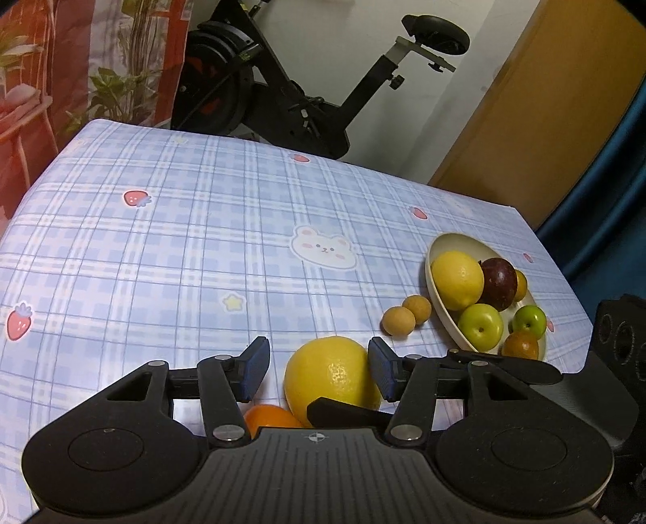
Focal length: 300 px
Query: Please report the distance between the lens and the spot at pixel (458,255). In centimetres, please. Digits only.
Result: 25.2
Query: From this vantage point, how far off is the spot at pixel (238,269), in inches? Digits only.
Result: 8.9
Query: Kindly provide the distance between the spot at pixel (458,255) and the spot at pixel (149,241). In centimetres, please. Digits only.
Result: 26.3
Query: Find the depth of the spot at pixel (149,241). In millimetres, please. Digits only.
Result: 212
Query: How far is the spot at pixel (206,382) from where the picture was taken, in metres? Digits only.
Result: 0.080
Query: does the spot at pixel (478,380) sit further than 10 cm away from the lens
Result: no
